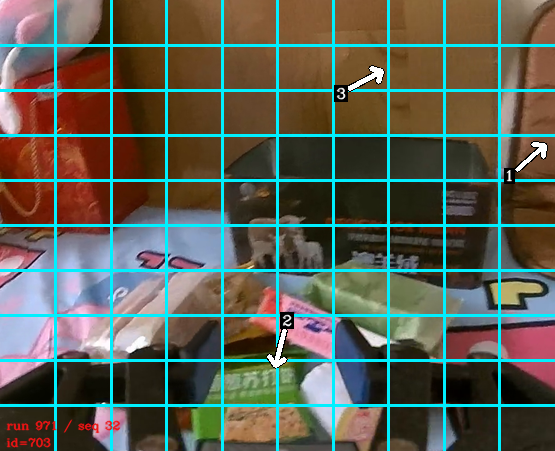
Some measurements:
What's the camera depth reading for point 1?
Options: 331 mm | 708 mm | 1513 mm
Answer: 331 mm
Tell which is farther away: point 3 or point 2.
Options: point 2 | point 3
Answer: point 3
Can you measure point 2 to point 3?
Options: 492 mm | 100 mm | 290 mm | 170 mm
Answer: 290 mm
